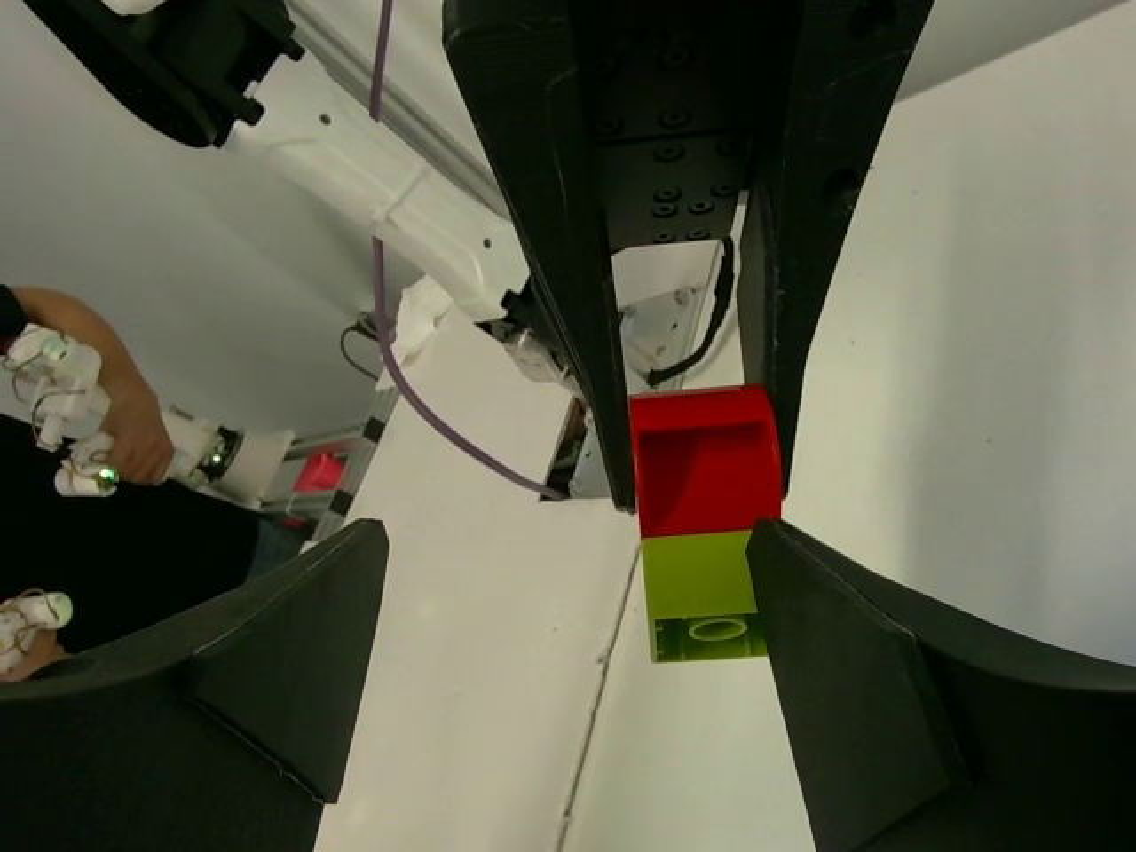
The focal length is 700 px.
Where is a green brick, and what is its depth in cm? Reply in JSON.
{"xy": [703, 616], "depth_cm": 15.0}
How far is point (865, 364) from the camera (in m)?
0.455
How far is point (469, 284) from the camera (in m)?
0.468
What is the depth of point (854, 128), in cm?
13.3
